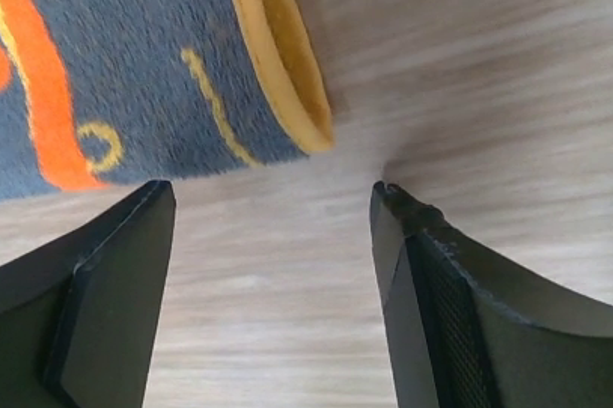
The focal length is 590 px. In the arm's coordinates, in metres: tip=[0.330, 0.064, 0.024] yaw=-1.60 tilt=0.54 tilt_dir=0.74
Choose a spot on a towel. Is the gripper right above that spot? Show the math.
Towel: at (45, 5)
Where the gripper would land: (288, 172)
Gap right in the image ≈ -0.065 m
Gap up in the image ≈ 0.041 m
Image right, in the arm's axes = (cos(yaw), sin(yaw)) = (cos(-1.60), sin(-1.60)) = (-0.029, -1.000)
Image up, in the arm's axes = (-sin(yaw), cos(yaw)) = (1.000, -0.029)
Move = gap right × image right + gap up × image up = -0.065 × (-0.029, -1.000) + 0.041 × (1.000, -0.029) = (0.043, 0.064) m
New position = tip + move = (0.330, 0.064) + (0.043, 0.064) = (0.373, 0.128) m
Length of the move = √(0.043² + 0.064²) = 0.077 m
Lined up (within 0.02 m)? 0.077 ≥ 0.02, so no
